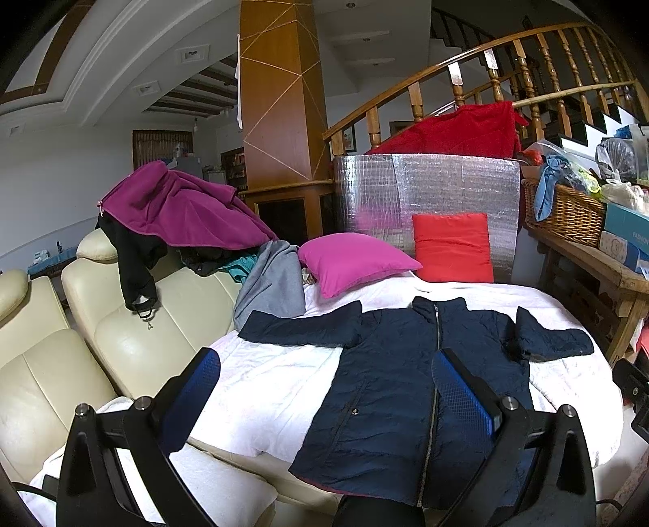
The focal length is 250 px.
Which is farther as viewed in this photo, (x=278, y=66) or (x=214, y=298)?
(x=278, y=66)

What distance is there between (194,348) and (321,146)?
113.5 cm

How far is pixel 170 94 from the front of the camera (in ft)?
8.22

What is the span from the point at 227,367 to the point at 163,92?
11.989ft

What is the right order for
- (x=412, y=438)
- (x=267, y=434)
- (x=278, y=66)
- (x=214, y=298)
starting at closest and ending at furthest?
(x=412, y=438) < (x=267, y=434) < (x=214, y=298) < (x=278, y=66)

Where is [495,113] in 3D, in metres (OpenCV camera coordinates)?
(0.887, -0.850, 0.847)

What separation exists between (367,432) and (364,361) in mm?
206

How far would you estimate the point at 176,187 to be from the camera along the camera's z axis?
69.1 centimetres

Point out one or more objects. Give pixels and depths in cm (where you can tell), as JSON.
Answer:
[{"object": "red cushion", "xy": [452, 247], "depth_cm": 105.8}, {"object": "navy quilted jacket", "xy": [398, 389], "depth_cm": 46.2}, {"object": "white-covered round table", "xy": [264, 389], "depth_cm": 52.9}, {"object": "cream sofa", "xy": [81, 345]}, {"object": "pink cushion", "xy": [353, 260], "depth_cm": 86.5}]

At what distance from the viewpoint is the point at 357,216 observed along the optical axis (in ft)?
4.35

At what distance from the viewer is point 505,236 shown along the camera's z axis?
1.04 metres

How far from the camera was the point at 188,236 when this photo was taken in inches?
27.38

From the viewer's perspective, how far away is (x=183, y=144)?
3797 mm

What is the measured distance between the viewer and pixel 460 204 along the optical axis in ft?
3.61

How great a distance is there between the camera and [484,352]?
1.688 feet

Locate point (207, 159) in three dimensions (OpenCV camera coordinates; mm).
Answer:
(-2450, -2491, 4421)

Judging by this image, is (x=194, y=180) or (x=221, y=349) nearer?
(x=221, y=349)
